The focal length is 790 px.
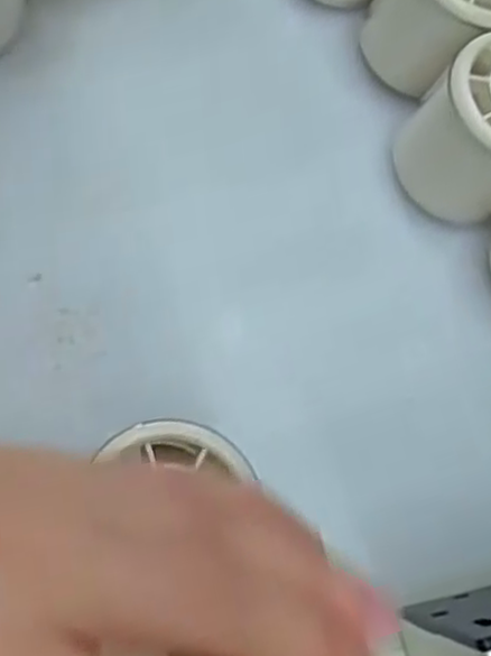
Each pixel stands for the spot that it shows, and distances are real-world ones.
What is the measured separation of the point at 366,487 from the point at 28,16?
249mm

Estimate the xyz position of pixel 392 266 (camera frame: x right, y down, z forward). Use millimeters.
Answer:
(59, -25, 327)

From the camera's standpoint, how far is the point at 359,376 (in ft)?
1.06

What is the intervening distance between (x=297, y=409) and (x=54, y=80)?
0.17 meters

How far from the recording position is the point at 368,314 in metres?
0.32

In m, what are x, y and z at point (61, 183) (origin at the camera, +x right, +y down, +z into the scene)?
(-0.076, -0.060, 0.320)

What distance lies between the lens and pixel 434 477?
0.32m

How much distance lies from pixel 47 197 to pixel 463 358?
18.0 centimetres

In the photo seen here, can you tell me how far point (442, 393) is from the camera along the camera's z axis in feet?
1.07

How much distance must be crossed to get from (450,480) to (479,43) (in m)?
0.17

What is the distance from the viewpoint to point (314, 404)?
31.9 centimetres

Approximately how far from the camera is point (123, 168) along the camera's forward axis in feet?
1.06

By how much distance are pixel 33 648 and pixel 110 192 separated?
20.6 cm

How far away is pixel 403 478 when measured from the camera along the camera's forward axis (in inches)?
12.65

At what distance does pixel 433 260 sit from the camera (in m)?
0.33

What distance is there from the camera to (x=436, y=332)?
32.8 cm

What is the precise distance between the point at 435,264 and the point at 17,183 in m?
0.17

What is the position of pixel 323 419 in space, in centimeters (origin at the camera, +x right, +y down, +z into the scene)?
(3.0, 3.5, 31.9)
